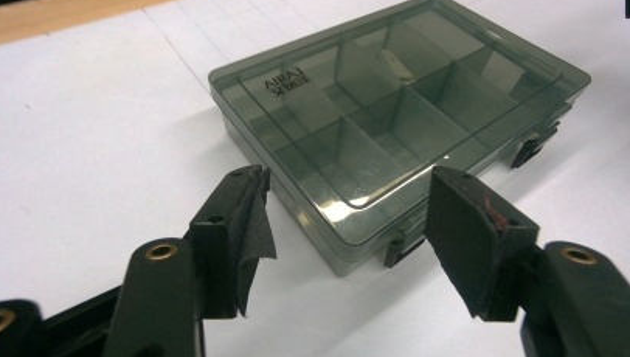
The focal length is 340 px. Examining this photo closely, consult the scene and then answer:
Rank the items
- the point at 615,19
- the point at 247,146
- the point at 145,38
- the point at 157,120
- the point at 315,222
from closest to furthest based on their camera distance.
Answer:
the point at 315,222 → the point at 247,146 → the point at 157,120 → the point at 145,38 → the point at 615,19

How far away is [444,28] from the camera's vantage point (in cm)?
25.2

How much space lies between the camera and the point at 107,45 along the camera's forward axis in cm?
27.6

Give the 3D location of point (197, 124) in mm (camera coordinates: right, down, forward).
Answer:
(-81, -37, 233)

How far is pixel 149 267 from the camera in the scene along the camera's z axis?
6.3 cm

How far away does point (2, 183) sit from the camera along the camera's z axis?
0.643 ft

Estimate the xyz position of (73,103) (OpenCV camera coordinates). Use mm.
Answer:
(-172, -54, 237)

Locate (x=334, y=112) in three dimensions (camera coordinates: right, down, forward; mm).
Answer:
(11, -37, 187)

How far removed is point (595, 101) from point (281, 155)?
0.279 meters

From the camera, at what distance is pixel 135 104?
9.44 inches

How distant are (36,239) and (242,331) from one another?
4.83 inches

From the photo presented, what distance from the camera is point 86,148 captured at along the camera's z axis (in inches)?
8.46

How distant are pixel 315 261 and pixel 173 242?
12.1 cm

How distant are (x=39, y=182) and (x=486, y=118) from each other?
0.260 meters

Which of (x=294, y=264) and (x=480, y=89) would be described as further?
(x=480, y=89)

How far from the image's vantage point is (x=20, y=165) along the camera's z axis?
0.204 m

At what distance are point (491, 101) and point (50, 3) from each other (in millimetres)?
420

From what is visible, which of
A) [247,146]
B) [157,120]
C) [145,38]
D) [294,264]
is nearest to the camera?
[294,264]

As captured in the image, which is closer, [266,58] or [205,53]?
[266,58]

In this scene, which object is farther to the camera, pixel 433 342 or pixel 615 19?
pixel 615 19

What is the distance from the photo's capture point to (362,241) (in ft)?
0.457

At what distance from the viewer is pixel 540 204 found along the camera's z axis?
214 mm
